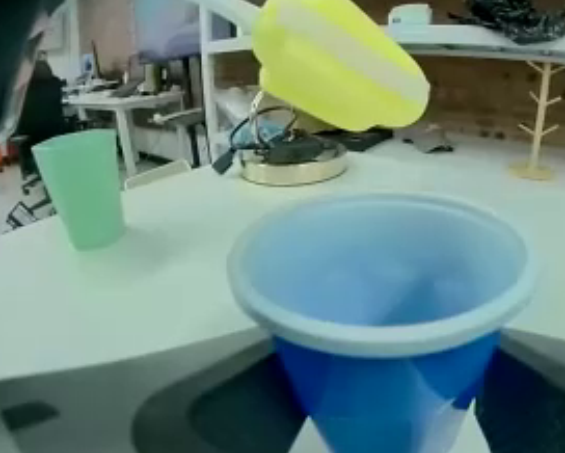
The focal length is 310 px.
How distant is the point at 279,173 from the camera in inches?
15.53

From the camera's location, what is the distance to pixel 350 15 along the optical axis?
0.388 feet

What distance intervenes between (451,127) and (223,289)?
5.072 ft

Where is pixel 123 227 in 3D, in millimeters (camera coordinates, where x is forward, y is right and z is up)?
(321, -157, -4)

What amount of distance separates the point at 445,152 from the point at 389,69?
1070 mm

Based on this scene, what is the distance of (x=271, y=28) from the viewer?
124 mm

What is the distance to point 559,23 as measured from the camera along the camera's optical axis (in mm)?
469

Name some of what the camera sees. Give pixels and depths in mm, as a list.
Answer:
- blue cup [383, 341]: 52 mm

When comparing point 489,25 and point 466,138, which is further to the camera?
point 466,138

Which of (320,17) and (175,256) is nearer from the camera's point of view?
(320,17)

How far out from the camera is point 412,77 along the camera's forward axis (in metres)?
0.133

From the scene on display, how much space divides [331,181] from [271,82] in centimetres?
26.9

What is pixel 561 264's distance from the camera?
0.590 feet

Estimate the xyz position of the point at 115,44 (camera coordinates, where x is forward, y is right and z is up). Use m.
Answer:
(3.496, -2.159, 2.046)

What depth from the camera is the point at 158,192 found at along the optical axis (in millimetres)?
416

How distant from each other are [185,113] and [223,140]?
2.238ft

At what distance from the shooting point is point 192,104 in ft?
7.902

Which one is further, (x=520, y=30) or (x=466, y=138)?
(x=466, y=138)
